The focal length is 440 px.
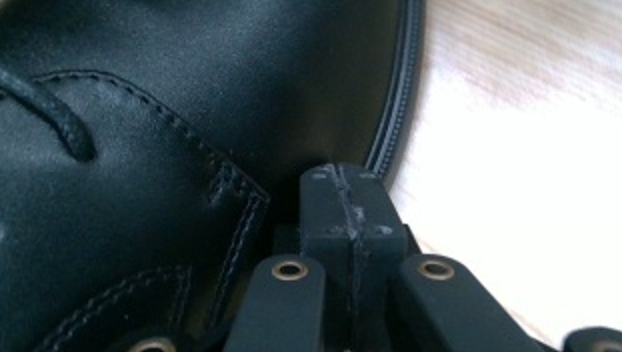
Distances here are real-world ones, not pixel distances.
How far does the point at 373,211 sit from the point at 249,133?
0.03 m

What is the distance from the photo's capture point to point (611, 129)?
0.375ft

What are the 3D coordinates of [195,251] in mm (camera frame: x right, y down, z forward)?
(-20, 13, 76)

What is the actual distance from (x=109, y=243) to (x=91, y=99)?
0.076 ft

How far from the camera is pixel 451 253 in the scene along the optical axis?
0.12 meters

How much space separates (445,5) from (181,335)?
0.12 m

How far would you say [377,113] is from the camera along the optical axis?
11.3 centimetres

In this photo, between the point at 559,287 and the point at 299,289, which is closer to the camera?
the point at 299,289

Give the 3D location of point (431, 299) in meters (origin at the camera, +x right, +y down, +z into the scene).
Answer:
(0.018, 0.018, 0.065)

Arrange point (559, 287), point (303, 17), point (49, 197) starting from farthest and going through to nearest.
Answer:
point (559, 287) → point (303, 17) → point (49, 197)

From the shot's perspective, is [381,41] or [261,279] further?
[381,41]

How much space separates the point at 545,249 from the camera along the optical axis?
0.376ft

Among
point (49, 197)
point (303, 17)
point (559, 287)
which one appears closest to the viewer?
point (49, 197)

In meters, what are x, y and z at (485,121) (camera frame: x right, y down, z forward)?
(0.049, -0.016, 0.124)

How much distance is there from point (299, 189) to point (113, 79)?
4.2cm

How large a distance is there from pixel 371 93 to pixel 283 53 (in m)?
0.03

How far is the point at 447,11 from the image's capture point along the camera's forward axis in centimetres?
13.1

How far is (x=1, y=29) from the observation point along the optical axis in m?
0.07

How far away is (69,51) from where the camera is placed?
6.9 cm

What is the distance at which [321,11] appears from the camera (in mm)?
88

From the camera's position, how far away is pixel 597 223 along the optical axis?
0.368 ft

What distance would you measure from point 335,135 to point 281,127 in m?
0.02

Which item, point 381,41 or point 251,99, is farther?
point 381,41
